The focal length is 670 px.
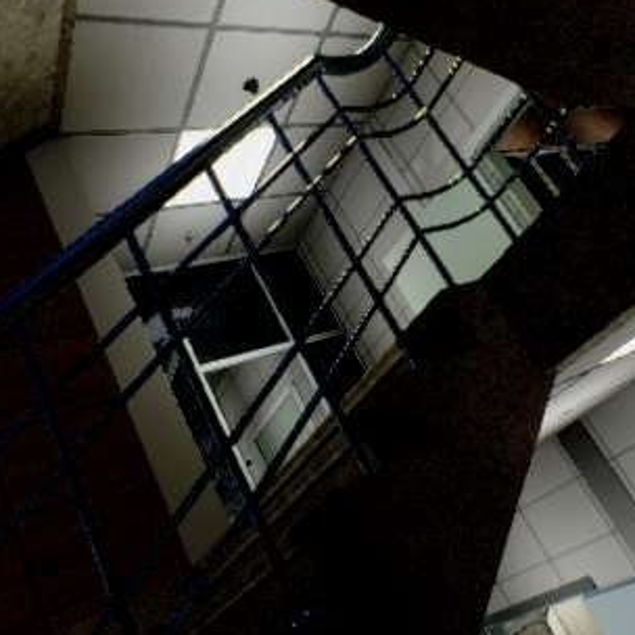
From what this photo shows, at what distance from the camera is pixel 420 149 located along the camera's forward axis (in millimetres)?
6171

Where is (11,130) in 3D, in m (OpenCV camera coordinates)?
(-1.99, -1.23, 4.50)

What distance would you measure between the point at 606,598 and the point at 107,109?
547 centimetres

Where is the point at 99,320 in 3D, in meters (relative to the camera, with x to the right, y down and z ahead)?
(-1.37, 0.02, 4.32)

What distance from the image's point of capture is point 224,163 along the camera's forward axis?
6.24 metres

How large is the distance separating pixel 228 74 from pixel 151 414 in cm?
280

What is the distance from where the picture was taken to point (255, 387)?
987 centimetres

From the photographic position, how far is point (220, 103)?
555cm

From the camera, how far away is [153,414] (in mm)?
4111

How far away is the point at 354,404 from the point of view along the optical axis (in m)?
2.09

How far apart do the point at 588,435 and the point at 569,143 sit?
4.09m

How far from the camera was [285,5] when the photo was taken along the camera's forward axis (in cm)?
498

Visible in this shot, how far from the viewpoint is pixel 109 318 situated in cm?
436

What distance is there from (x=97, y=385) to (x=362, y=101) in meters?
3.78

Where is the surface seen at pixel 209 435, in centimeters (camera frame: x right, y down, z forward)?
(-90, 100, 576)

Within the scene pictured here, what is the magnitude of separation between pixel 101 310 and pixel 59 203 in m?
0.90

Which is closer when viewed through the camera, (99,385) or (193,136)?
(99,385)

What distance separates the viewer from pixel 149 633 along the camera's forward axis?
3.46 meters

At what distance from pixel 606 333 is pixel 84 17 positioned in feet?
13.3
